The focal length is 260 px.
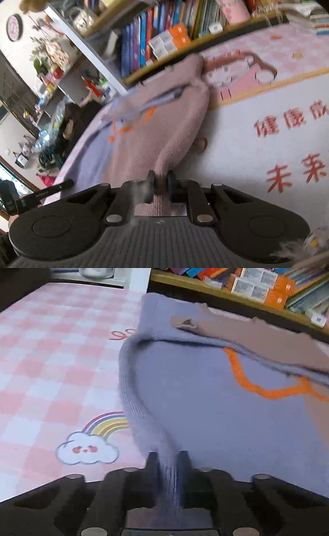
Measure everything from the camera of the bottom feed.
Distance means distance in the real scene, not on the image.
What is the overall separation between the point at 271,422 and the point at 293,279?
0.540 m

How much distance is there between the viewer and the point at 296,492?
0.260 ft

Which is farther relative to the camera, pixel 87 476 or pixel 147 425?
pixel 147 425

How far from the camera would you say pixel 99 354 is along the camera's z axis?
277 mm

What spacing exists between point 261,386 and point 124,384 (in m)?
0.153

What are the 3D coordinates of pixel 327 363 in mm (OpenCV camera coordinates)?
(267, -62, 360)

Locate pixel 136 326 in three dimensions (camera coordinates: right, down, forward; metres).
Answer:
(-0.040, -0.108, 0.361)

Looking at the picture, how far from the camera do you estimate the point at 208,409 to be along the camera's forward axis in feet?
0.706

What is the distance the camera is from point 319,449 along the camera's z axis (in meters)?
0.202

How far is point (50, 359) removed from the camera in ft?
0.816

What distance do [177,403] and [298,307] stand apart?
594mm

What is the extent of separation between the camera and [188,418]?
20.1 cm

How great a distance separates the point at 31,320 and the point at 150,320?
168 mm

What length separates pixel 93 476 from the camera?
0.157 m

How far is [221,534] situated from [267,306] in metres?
0.604

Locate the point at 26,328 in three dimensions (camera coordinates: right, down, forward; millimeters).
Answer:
(-180, -95, 293)

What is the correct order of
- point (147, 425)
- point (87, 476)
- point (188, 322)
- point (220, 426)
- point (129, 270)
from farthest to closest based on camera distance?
1. point (129, 270)
2. point (188, 322)
3. point (220, 426)
4. point (147, 425)
5. point (87, 476)

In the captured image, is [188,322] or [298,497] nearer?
[298,497]

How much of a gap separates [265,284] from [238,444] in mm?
493

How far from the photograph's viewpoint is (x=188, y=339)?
29.5cm

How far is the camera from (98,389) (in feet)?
0.746

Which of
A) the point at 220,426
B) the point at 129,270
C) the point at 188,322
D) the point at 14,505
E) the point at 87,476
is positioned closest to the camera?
the point at 14,505

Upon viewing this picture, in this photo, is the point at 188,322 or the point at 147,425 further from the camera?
the point at 188,322
